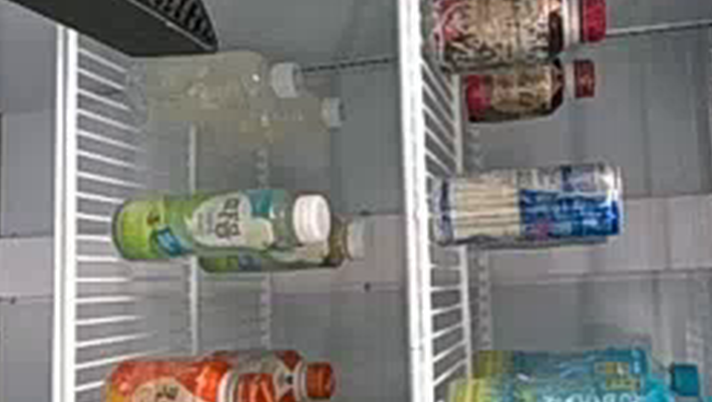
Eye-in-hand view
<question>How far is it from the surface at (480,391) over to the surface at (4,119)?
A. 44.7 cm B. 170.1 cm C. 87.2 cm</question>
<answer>C. 87.2 cm</answer>
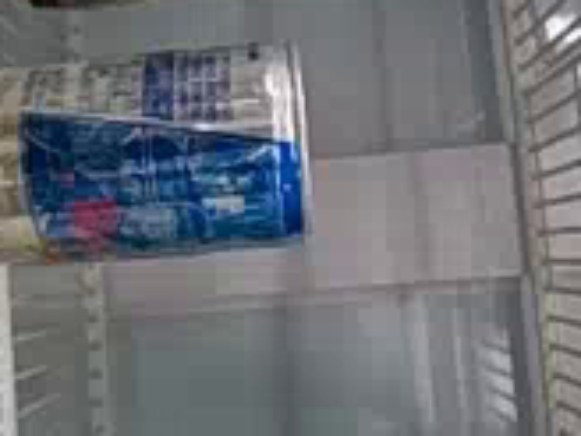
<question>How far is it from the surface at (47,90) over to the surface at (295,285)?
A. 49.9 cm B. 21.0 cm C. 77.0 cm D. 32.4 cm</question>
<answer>D. 32.4 cm</answer>
